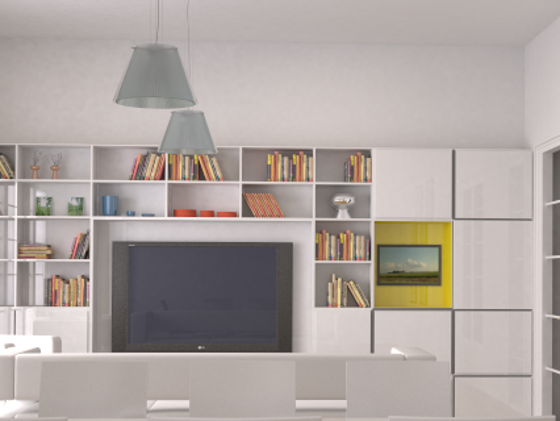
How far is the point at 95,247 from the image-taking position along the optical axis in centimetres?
1072

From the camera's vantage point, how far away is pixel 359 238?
10.7 metres

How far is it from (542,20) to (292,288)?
3283mm

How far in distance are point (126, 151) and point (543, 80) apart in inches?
152

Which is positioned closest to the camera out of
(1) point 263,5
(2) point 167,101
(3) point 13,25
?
(2) point 167,101

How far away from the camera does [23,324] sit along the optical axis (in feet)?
34.6

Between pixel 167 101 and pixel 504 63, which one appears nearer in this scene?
pixel 167 101

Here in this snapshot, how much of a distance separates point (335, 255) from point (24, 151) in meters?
3.03

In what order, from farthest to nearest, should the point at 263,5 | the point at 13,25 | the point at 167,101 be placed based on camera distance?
the point at 13,25 > the point at 263,5 > the point at 167,101

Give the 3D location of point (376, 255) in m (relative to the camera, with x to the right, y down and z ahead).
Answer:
(0.91, 0.43, 10.89)

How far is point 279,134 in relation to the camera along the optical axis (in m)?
11.0

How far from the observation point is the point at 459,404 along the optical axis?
415 inches

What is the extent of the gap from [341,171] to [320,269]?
93 centimetres

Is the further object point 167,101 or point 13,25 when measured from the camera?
point 13,25

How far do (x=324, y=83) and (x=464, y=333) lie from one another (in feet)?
8.84

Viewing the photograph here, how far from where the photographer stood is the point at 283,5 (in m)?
9.57

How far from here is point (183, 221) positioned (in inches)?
429

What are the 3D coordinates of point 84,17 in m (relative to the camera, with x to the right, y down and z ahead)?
(-1.66, -1.64, 10.13)

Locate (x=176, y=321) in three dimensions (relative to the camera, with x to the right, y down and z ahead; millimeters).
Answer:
(-946, 1025, 10762)

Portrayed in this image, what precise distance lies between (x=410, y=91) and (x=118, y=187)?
9.46 ft

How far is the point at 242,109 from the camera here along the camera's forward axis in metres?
11.0

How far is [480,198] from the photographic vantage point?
10630 millimetres
